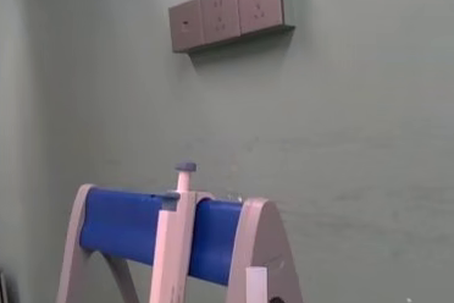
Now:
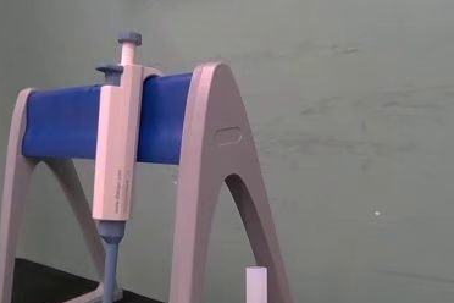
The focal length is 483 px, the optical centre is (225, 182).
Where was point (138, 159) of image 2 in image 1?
[189, 274]
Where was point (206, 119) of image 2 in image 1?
[254, 252]
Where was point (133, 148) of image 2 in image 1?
[185, 266]
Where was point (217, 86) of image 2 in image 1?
[264, 222]
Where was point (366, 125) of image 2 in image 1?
[399, 215]
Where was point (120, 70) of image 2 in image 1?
[177, 197]
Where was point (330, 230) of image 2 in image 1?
out of view
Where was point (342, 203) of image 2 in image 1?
[374, 287]
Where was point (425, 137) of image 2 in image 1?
out of view
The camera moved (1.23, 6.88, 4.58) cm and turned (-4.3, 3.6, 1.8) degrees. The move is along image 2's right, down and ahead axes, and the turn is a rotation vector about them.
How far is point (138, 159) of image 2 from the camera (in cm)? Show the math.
In image 1: (189, 274)
Lens distortion: small
Corrected for the turn = (189, 274) rotated by (4.3, -3.6, -1.8) degrees = (161, 239)
Parallax in y = 239 − 159 = 80 px
Pixels from centre = 239 − 182 = 57 px
Depth = (focal length × move down − pixels from centre × move ahead) ÷ parallax = (483 × 6.88 − 57 × 4.58) ÷ 80 = (3323.04 − 261.06) ÷ 80 = 3061.98 ÷ 80 = 38.3 cm
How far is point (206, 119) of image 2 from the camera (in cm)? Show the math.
In image 1: (254, 252)
Lens distortion: small
Corrected for the turn = (254, 252) rotated by (4.3, -3.6, -1.8) degrees = (225, 215)
Parallax in y = 215 − 119 = 96 px
Pixels from centre = 215 − 182 = 33 px
Depth = (focal length × move down − pixels from centre × move ahead) ÷ parallax = (483 × 6.88 − 33 × 4.58) ÷ 96 = (3323.04 − 151.14) ÷ 96 = 3171.9 ÷ 96 = 33.0 cm
